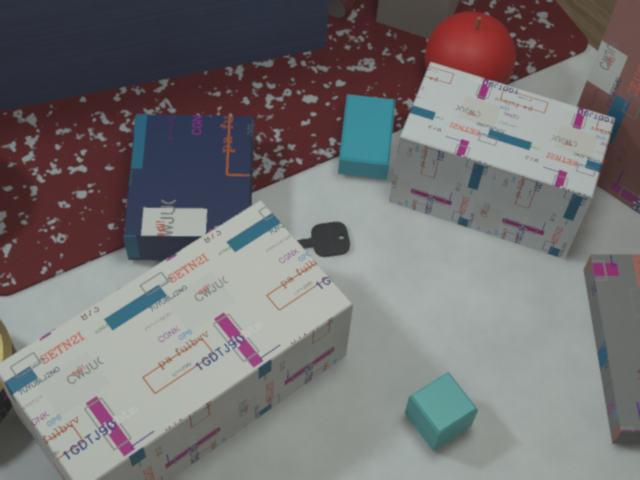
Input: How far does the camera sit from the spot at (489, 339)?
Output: Roughly 67.4 centimetres
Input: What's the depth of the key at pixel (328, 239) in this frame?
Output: Roughly 70.2 centimetres
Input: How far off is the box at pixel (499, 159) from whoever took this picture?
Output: Roughly 65.4 centimetres
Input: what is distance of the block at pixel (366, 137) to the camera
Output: Roughly 72.0 centimetres
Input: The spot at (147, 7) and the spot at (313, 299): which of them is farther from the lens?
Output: The spot at (147, 7)
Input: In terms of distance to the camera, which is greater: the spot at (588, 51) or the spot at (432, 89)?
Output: The spot at (588, 51)
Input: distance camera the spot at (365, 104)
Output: Roughly 73.4 centimetres
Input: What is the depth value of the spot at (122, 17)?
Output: Roughly 70.1 centimetres
